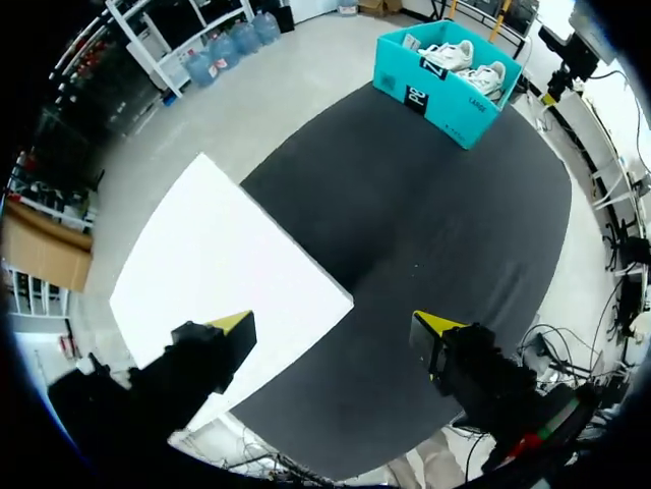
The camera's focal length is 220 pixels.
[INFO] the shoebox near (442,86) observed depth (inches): 11.6
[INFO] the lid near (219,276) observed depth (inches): 9.2
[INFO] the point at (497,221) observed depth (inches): 14.1
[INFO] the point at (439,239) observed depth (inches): 14.3
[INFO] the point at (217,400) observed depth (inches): 8.1
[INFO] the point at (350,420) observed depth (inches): 12.5
